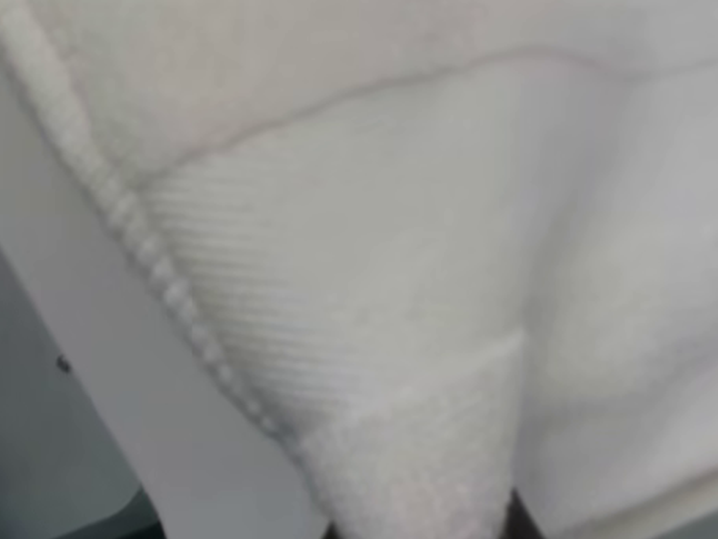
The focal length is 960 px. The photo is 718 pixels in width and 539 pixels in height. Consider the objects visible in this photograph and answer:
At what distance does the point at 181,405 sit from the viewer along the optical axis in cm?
25.1

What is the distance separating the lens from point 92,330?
247 mm

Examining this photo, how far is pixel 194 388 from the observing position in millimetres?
247

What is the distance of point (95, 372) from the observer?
0.253 meters

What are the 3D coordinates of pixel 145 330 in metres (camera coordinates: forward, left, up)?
(0.243, 0.053, -0.015)

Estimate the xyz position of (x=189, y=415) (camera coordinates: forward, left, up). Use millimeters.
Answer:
(251, 44, -38)

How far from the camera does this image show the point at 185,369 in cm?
24.6

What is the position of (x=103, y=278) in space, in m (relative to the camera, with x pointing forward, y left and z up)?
(0.240, 0.063, -0.002)

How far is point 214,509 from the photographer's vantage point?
0.863ft

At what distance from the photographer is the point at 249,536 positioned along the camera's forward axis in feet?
0.866

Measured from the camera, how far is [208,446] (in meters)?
0.254

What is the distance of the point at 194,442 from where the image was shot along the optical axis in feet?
0.835
